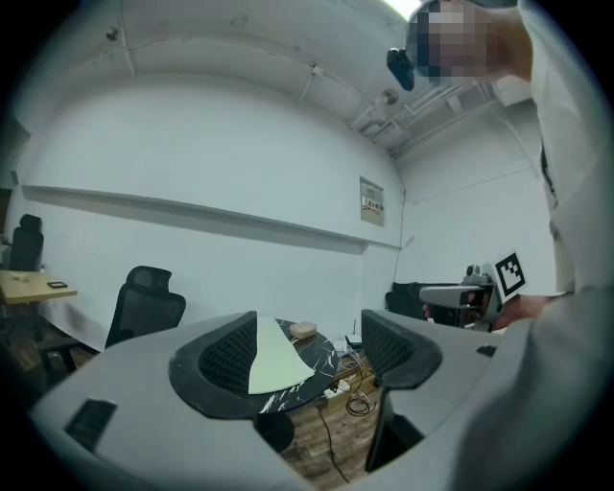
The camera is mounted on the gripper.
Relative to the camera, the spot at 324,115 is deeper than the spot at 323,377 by 1014 millimetres.
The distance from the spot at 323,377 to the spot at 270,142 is 1636 millimetres.
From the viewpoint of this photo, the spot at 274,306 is 1160 millimetres away.
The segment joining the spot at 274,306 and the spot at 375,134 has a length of 2556 millimetres.
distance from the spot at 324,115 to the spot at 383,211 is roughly 1434 millimetres
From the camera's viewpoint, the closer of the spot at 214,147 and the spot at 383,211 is the spot at 214,147.
